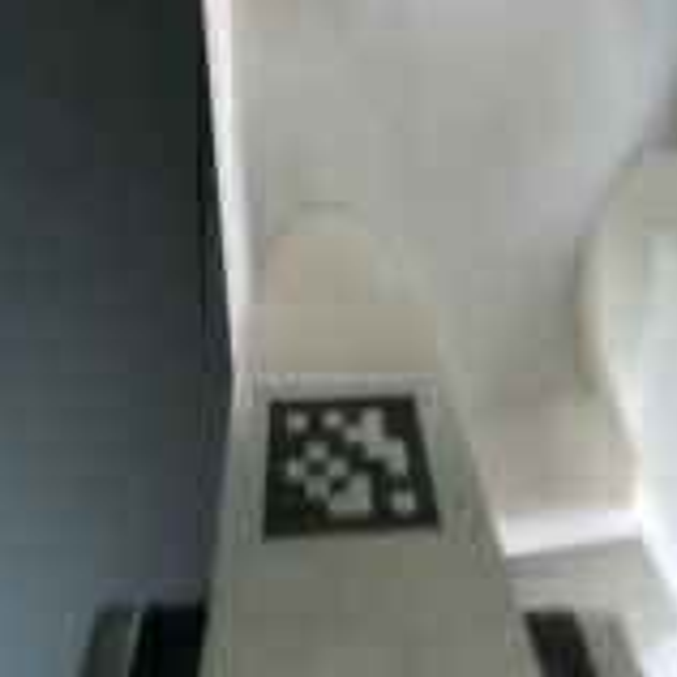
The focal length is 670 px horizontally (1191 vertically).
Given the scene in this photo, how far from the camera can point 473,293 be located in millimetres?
133

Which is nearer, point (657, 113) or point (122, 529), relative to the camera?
point (657, 113)

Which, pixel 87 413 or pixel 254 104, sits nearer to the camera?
pixel 254 104

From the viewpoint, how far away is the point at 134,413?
147mm

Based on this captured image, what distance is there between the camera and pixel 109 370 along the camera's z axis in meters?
0.145

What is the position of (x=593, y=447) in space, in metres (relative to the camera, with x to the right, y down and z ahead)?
(0.049, 0.012, 0.134)

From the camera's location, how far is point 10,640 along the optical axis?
0.518ft

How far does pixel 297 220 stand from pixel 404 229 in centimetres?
2.1

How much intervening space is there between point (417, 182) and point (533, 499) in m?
0.040

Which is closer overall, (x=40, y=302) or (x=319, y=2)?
(x=319, y=2)

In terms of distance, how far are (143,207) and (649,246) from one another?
96mm

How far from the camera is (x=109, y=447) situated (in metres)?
0.149

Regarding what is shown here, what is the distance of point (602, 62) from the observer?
126 mm

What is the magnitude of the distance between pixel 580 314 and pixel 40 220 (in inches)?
4.29

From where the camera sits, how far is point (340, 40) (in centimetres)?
12.2

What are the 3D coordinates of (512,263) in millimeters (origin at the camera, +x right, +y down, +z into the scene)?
(33, -8, 132)

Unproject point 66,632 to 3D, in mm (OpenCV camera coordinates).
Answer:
(-64, 39, 158)

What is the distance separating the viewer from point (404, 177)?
0.419ft

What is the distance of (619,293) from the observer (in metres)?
0.126
